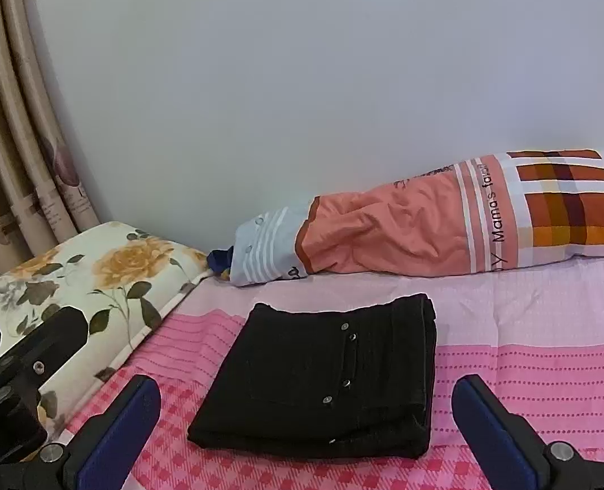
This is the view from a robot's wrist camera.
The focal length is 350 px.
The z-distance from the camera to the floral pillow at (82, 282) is 59.2 cm.
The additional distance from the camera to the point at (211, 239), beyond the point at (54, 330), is 77.5 cm.
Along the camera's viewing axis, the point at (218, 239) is 87.6 cm out.
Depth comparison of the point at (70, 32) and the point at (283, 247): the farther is the point at (70, 32).
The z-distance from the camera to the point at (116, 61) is 70.8 cm.
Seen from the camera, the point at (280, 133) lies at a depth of 67.3 cm.
